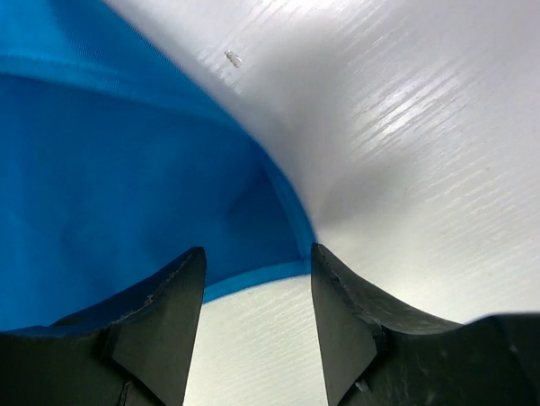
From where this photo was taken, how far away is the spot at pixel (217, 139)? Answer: 5.8 inches
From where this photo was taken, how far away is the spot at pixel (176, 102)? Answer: 5.6 inches
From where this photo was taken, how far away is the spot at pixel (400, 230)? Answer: 6.2 inches
